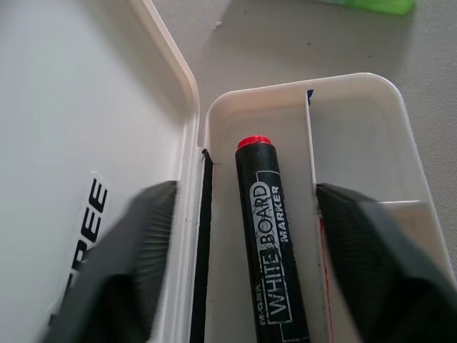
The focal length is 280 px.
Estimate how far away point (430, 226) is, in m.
0.104
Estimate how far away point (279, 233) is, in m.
0.109
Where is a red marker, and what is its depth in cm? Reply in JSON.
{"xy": [269, 215], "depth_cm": 11.1}
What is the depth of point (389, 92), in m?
0.129
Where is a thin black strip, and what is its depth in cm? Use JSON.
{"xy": [203, 236], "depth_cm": 12.3}
